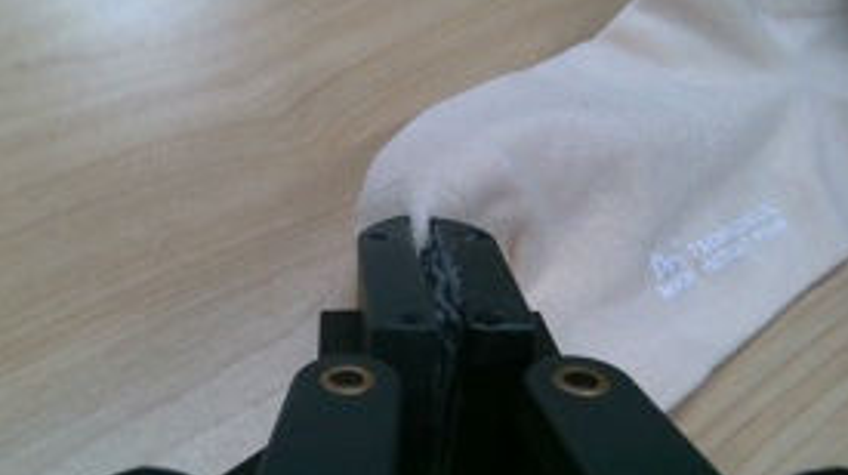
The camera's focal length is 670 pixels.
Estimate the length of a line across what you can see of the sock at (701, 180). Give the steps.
Actual span ≈ 8.2 cm
Endpoints: (600, 35), (787, 303)
Apparent span = √((787 − 600)² + (303 − 35)²) = 327 px
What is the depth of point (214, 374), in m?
0.136
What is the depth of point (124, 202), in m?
0.154
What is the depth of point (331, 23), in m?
0.187
